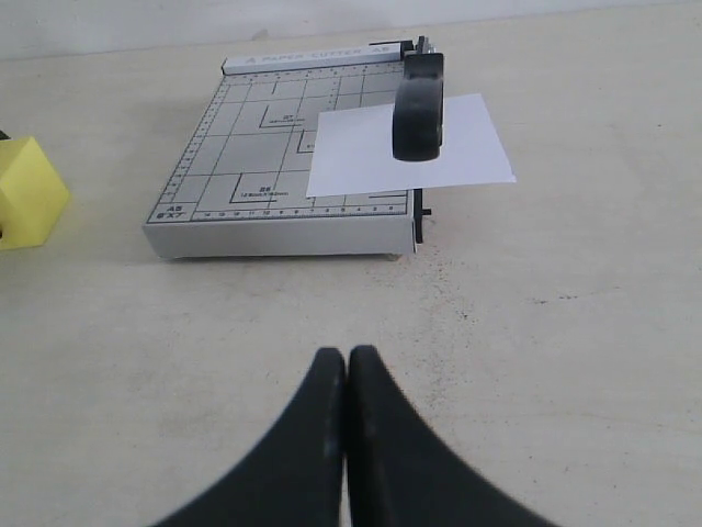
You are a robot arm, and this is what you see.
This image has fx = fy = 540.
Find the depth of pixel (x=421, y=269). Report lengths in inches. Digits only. 13.6
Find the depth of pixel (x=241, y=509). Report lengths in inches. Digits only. 2.4
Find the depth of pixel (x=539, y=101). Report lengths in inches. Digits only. 18.3
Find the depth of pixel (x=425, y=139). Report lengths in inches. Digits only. 7.6
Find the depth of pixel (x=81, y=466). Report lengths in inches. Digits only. 11.0
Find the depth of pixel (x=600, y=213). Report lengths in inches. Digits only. 14.1
